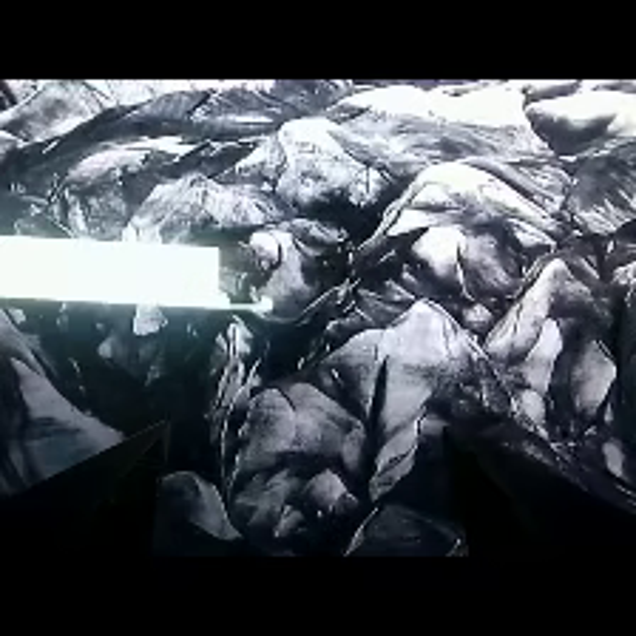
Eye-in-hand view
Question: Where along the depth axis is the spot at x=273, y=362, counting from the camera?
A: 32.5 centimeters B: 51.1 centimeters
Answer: A

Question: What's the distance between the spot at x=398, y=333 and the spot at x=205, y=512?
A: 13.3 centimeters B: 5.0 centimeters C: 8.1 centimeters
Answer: A

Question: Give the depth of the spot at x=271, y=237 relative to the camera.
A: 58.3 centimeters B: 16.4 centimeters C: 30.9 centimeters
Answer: C

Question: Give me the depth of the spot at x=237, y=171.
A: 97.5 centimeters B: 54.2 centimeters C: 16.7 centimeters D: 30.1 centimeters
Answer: D

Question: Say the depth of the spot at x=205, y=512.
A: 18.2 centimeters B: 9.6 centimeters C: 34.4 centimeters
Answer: C

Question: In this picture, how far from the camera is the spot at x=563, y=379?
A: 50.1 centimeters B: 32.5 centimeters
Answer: B

